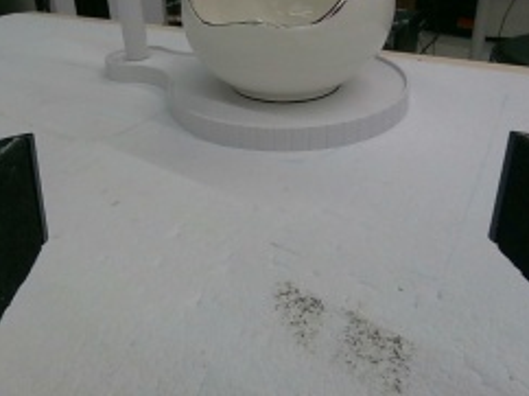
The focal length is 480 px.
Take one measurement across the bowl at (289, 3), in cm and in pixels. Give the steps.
Actual size ≈ 12.5 cm
Edges: (182, 8), (394, 8)
Apparent size = 394 - 182 = 212 px
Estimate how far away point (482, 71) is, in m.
0.365
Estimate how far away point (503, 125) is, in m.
0.282
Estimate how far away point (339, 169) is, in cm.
25.2
